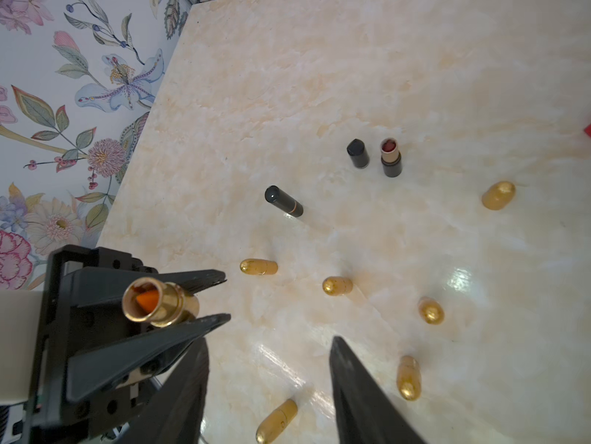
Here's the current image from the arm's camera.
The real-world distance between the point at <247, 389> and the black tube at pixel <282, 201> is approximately 23.9 centimeters.
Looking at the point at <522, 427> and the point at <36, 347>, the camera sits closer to the point at <36, 347>.
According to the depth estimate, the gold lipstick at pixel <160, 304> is 10.8 centimeters from the camera.
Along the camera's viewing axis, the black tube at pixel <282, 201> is 28.7 centimeters out.
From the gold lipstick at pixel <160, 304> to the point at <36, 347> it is 7.8 centimeters.
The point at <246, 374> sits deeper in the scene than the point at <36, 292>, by 21.4 centimeters.
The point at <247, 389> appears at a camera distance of 33.2 centimeters.
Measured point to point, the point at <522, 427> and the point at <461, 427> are 4.4 centimeters apart.
